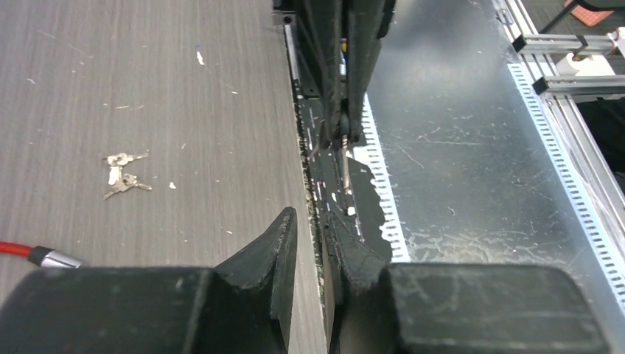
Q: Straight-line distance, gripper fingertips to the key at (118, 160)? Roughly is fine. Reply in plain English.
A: From the end effector fingertips to the key at (118, 160) it is 411 mm.
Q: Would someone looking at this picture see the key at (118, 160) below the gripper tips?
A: No.
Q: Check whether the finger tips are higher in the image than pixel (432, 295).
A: Yes.
